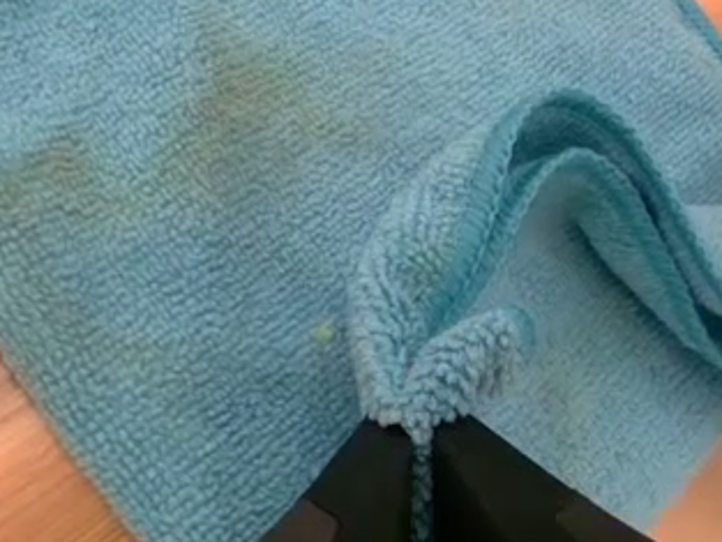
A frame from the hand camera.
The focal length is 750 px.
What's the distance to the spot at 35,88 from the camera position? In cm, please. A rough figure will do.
Somewhere near 14 cm.
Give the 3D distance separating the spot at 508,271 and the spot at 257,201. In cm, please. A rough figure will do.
Straight line: 5 cm.
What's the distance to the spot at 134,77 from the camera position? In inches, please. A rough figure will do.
The depth is 6 in.
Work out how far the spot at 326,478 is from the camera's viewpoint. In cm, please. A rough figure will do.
I'd estimate 8 cm.
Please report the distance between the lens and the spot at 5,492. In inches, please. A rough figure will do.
5 in from the camera.
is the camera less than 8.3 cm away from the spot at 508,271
no
